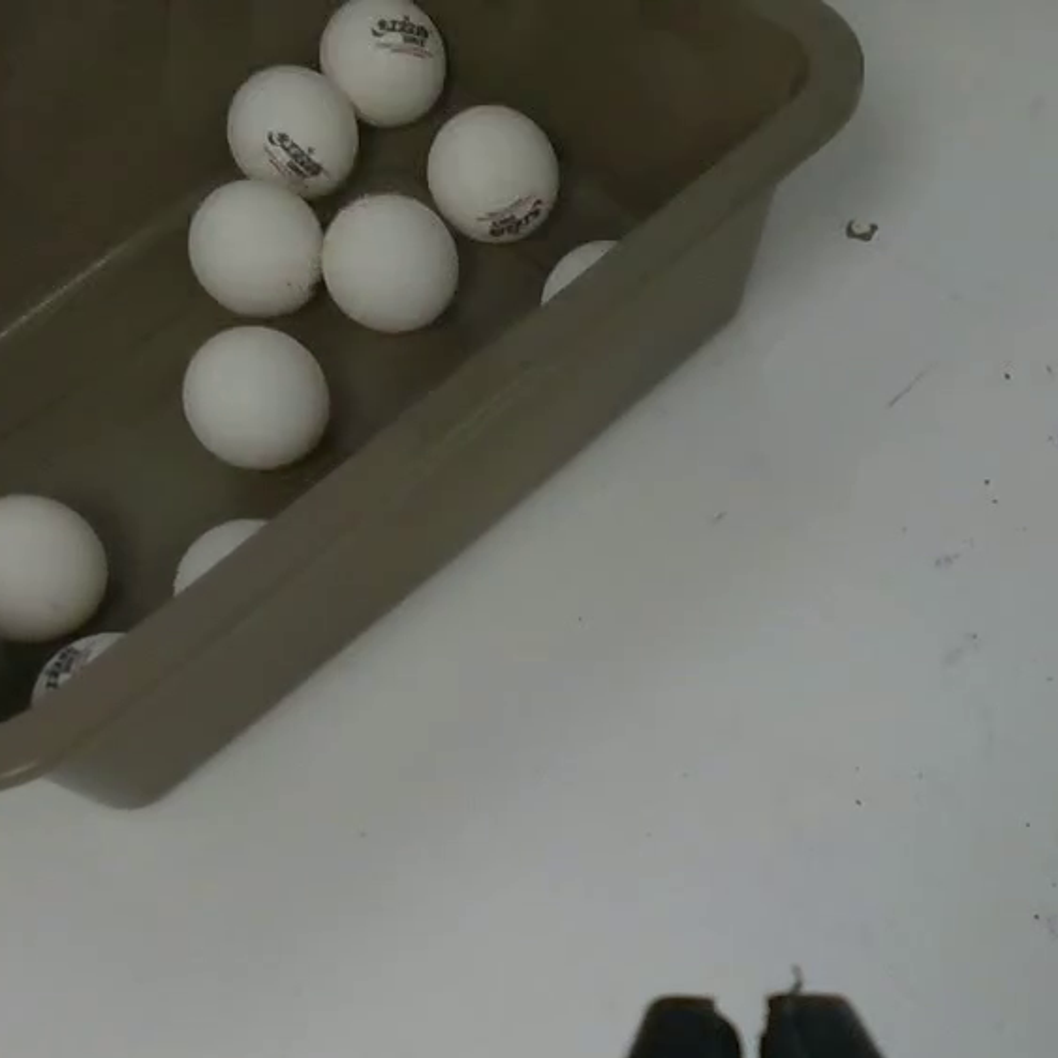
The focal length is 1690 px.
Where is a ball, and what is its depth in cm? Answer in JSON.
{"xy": [27, 557], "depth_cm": 45.3}
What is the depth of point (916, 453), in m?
0.498
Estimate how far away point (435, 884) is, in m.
0.436
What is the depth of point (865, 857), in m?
0.434
